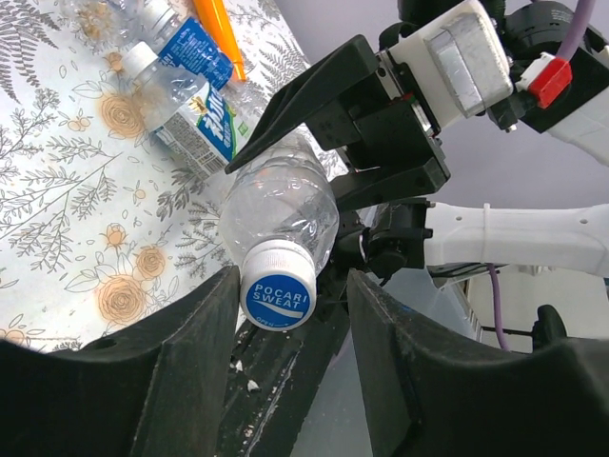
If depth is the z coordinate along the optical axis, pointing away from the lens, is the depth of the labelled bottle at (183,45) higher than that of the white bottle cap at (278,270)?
yes
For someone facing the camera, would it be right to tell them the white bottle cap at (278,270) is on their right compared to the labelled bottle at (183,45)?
no
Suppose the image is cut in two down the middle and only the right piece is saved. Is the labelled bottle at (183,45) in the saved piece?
no
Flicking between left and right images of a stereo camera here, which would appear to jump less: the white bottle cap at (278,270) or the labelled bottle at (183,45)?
the labelled bottle
